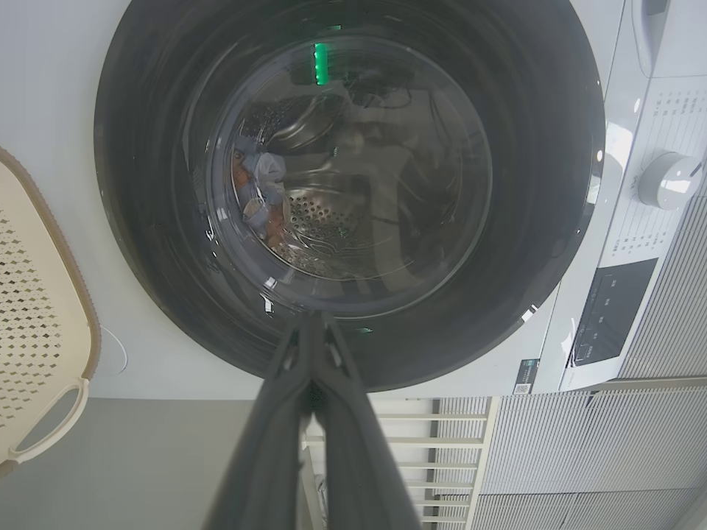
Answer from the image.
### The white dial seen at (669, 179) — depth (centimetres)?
33.9 cm.

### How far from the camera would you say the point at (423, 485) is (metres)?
1.602 m.

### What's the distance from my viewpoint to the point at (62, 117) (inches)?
12.4 in.

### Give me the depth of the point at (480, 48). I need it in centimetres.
28.6 cm.

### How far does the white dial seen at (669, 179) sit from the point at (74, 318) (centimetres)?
63.7 cm.

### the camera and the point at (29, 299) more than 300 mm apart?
Yes.

